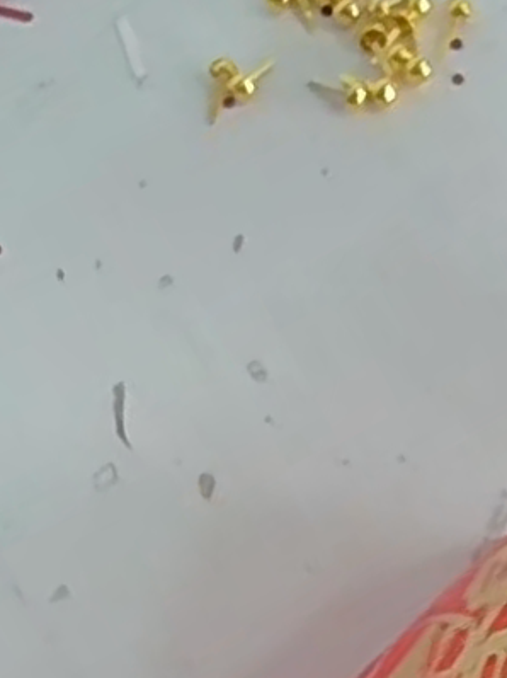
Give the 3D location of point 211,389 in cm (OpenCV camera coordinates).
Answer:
(-1.0, 1.2, 26.2)

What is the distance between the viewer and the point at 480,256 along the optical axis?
27.0 cm

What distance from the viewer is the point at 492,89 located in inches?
11.18

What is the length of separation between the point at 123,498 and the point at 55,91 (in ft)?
0.36

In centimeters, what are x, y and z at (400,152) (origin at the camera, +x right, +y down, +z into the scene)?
(3.8, -4.7, 28.1)

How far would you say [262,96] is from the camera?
0.941 feet

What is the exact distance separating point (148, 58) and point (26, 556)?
0.13 metres

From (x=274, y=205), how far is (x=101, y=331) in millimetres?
54

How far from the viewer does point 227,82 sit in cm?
28.6

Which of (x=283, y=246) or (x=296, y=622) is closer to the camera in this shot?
(x=296, y=622)

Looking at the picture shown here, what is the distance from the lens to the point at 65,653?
24.2 cm

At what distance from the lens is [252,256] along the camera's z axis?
273 millimetres

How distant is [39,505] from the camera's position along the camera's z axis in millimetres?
254

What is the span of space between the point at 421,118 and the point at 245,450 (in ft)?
0.32

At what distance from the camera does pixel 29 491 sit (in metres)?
0.26

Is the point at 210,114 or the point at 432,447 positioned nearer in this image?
the point at 432,447

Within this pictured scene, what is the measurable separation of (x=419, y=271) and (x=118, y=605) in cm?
10.7

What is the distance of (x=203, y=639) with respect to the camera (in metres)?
0.24

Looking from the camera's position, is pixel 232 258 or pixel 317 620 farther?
pixel 232 258

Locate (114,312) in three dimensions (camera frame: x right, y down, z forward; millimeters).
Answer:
(-34, -6, 270)

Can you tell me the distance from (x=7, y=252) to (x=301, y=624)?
0.12m
